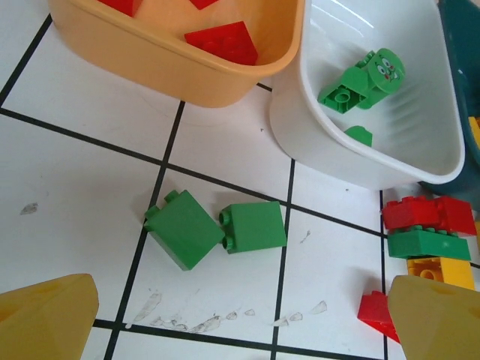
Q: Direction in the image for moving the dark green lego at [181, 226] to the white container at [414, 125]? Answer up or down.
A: up
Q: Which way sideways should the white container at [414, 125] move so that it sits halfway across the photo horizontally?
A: left
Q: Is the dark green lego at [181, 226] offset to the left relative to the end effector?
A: yes
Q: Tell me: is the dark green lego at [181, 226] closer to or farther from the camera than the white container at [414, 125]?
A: closer
